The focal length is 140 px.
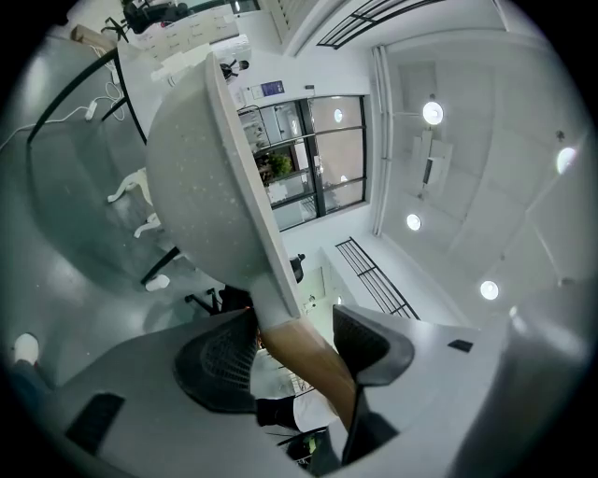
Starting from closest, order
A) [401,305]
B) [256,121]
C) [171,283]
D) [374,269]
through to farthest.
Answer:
[171,283], [256,121], [401,305], [374,269]

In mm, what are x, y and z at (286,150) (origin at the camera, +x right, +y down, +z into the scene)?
(-260, -2036, 2932)

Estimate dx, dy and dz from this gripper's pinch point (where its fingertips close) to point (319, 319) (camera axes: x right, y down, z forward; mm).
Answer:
(1057, 3991, 6292)

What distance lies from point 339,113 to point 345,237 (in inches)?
146.11

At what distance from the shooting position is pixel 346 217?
166.93 inches

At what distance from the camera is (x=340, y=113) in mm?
2642

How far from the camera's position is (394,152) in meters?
3.04

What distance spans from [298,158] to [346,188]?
68.30 inches

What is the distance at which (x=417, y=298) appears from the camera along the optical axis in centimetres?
287.6

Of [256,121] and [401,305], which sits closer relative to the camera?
[256,121]

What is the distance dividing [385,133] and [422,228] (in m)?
2.66

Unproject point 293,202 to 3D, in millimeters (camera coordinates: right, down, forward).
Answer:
(-104, -994, 3728)

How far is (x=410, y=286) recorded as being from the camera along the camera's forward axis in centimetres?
314.6

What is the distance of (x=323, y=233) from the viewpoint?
4406 mm

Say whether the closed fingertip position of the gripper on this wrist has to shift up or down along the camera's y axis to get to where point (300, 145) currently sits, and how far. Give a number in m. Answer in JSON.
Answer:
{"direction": "up", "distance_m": 2.244}

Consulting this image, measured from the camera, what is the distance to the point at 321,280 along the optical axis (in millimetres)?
6180

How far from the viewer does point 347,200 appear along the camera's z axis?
168.22 inches

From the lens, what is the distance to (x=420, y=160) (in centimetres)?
245.8

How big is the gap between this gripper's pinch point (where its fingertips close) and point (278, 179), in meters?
3.56

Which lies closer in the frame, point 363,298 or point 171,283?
point 171,283

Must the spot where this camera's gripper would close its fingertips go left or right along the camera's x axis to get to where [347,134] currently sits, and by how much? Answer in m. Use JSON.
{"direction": "right", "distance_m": 1.263}

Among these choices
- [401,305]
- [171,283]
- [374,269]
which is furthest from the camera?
[374,269]

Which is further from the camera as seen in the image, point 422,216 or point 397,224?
point 397,224

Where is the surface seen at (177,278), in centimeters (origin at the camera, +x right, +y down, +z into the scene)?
(-100.8, 33.5, 94.2)

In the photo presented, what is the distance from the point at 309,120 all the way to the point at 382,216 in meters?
3.49

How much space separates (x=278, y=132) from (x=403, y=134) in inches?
121.21

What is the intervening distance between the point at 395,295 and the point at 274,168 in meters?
4.45
